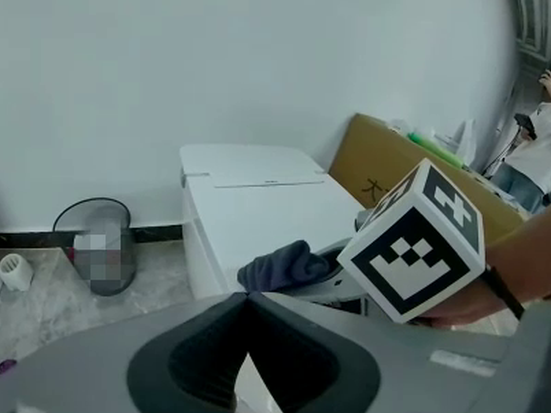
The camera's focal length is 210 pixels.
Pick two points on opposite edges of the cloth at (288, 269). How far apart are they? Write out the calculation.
True size: about 9.7 cm
Edges: (243, 288), (323, 255)
Size in the image = sqrt((323 - 243)^2 + (288 - 255)^2) = 87 px
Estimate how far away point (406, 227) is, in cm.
9.5
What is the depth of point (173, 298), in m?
0.656
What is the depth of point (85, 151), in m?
0.537
